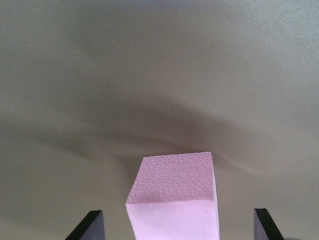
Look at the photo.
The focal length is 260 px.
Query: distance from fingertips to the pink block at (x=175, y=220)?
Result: 0.7cm.
